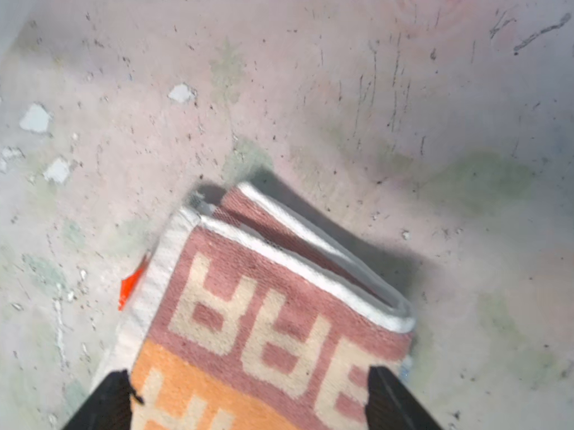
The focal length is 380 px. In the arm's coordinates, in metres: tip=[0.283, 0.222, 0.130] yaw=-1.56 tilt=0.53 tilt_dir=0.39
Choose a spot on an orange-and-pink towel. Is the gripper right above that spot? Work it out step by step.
Orange-and-pink towel: at (260, 320)
Going straight down, the gripper lands at: (282, 279)
Error right in the image ≈ -0.011 m
Error up in the image ≈ -0.021 m
Image right, in the arm's axes = (cos(yaw), sin(yaw)) = (cos(-1.56), sin(-1.56)) = (0.011, -1.000)
Image up, in the arm's axes = (-sin(yaw), cos(yaw)) = (1.000, 0.011)
Move = error right * image right + error up * image up = -0.011 * (0.011, -1.000) + (-0.021) * (1.000, 0.011) = (-0.021, 0.011) m
Target = tip + move = (0.283, 0.222) + (-0.021, 0.011) = (0.262, 0.233) m
Length of the move = sqrt((-0.021)^2 + 0.011^2) = 0.024 m
Lined up (within 0.02 m)? 0.024 >= 0.02, so no
